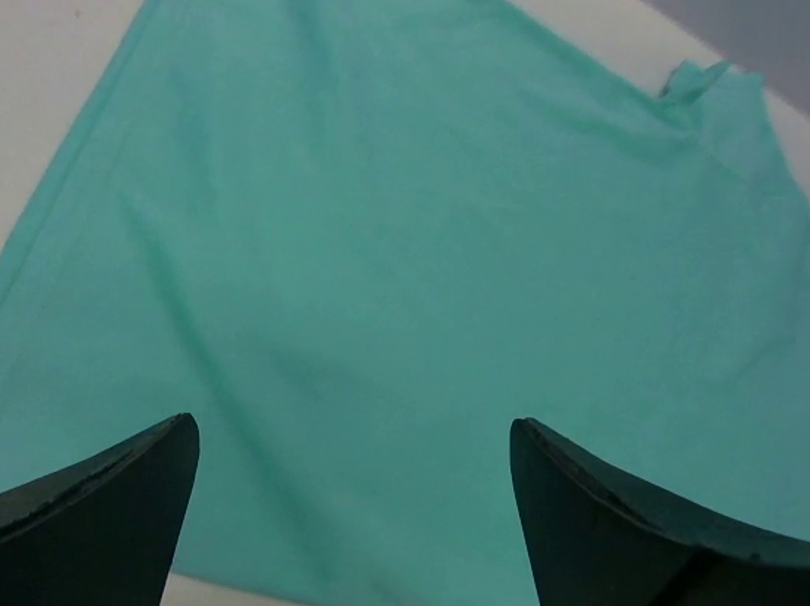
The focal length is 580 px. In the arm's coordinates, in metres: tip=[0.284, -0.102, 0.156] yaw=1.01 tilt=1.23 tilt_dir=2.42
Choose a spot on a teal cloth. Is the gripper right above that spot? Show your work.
Teal cloth: pixel (356, 232)
Spot straight below the gripper: (244, 478)
Error right in the image ~ 0.052 m
Error up in the image ~ 0.141 m
Image right, in the arm's axes = (cos(yaw), sin(yaw)) = (cos(1.01), sin(1.01)) = (0.532, 0.847)
Image up, in the arm's axes = (-sin(yaw), cos(yaw)) = (-0.847, 0.532)
Move = error right * image right + error up * image up = 0.052 * (0.532, 0.847) + 0.141 * (-0.847, 0.532) = (-0.092, 0.119) m
Goal = tip + move = (0.284, -0.102) + (-0.092, 0.119) = (0.192, 0.017) m
Distance to move = sqrt((-0.092)**2 + 0.119**2) = 0.150 m
Lined up (within 0.02 m)? 0.150 >= 0.02, so no
